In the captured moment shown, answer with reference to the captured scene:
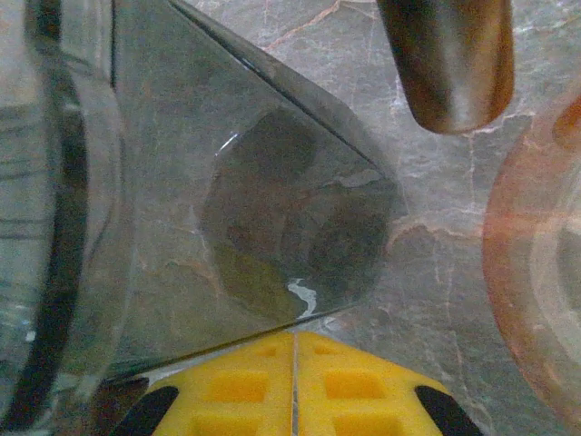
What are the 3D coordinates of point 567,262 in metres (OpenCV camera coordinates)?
(0.072, 0.012, 0.092)

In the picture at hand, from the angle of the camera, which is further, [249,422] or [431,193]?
[431,193]

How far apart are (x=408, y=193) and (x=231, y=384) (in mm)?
80

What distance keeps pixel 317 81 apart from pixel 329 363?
0.354 ft

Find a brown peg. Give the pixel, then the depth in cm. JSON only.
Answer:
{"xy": [445, 59], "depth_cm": 6.4}

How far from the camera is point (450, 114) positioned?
0.074m

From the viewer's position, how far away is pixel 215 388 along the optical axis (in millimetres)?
67

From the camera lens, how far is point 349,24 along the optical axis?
0.445ft

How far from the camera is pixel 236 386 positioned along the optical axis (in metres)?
0.070

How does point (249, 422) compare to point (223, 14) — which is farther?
point (223, 14)

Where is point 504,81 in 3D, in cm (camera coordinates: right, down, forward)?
(4.2, -2.6, 7.0)

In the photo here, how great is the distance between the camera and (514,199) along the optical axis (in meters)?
0.100

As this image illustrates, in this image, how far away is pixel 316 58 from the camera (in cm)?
14.2

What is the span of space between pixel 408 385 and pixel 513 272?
56 millimetres

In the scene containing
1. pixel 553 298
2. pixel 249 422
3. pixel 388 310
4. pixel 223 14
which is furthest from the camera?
pixel 223 14

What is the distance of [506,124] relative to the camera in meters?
0.104

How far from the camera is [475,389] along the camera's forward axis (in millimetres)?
100

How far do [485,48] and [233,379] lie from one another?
7.7 centimetres
